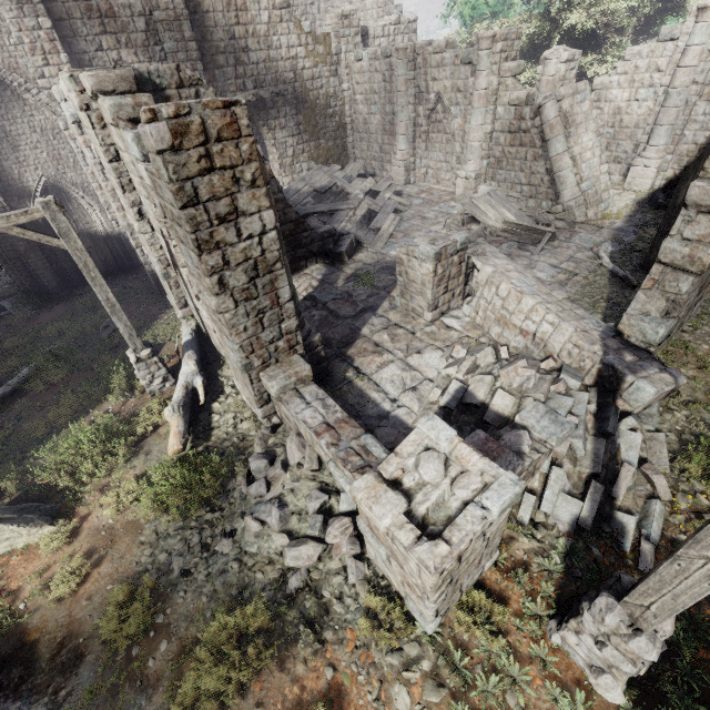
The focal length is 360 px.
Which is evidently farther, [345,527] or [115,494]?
[115,494]

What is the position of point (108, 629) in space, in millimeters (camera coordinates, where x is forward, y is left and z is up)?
(5055, 3515, -3909)

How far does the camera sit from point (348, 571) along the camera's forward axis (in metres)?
5.18

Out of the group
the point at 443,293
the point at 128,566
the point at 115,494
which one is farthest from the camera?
the point at 443,293

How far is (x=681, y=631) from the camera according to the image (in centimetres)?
426

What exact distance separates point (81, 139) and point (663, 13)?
2802 cm

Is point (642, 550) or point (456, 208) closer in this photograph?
point (642, 550)

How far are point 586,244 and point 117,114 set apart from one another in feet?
44.9

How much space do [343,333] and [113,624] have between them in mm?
7108

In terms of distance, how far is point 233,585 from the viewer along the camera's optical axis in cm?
527

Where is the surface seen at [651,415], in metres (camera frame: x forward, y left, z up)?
(6.44, -5.38, -1.10)

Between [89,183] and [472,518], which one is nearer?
[472,518]

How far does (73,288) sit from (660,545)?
22043 mm

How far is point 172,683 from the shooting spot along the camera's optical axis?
14.6ft

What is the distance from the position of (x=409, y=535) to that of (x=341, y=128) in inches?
949

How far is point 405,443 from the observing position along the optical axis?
176 inches

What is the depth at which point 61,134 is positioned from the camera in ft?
48.0

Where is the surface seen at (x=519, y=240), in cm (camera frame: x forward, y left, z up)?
(1302, -604, 421)

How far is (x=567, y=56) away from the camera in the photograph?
16.0 m

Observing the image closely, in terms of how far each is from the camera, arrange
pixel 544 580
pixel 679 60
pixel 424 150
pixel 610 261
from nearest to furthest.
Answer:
pixel 544 580
pixel 610 261
pixel 679 60
pixel 424 150

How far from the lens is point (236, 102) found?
461 centimetres

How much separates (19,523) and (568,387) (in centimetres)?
1002

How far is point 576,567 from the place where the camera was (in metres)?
4.94
